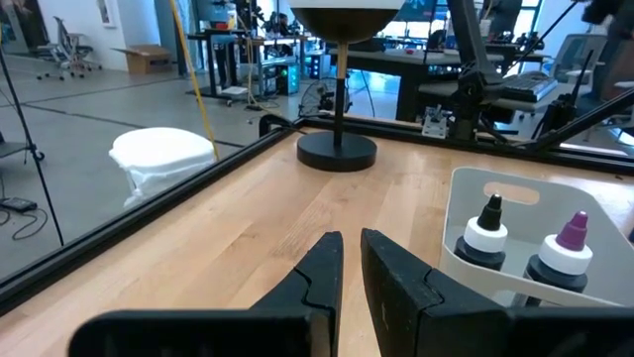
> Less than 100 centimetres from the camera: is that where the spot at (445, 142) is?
yes
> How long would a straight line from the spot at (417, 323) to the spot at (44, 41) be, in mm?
about 7221 millimetres
